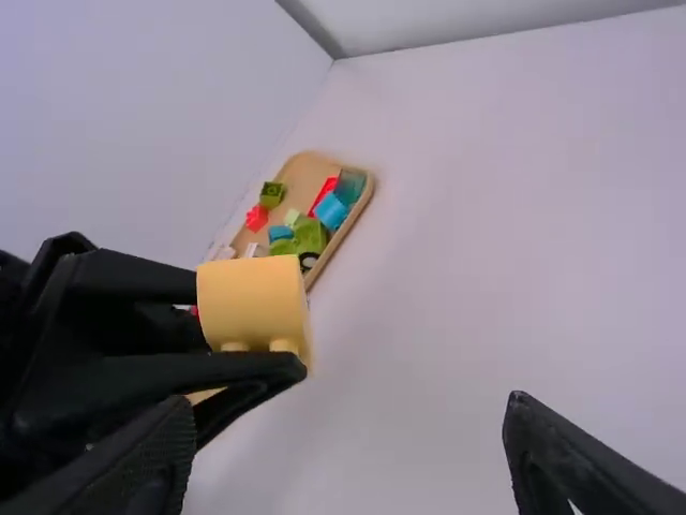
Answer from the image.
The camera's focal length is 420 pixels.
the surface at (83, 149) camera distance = 25 inches
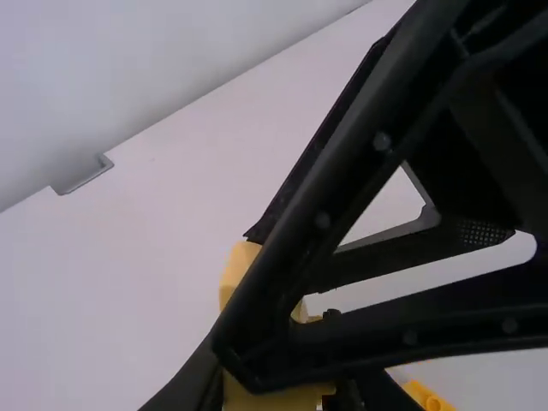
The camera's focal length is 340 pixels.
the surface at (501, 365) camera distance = 9 inches
